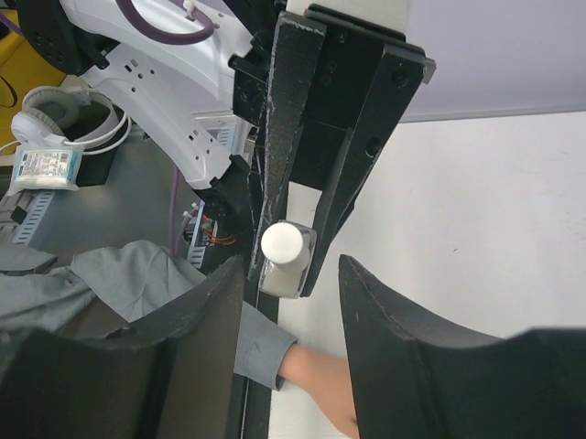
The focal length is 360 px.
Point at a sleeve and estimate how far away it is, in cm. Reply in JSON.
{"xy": [263, 342], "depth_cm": 45.6}
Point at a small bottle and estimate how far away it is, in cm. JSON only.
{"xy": [287, 242], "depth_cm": 15.3}
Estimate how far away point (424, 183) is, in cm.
63.2
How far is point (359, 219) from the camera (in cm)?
60.9
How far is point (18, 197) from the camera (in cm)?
75.4
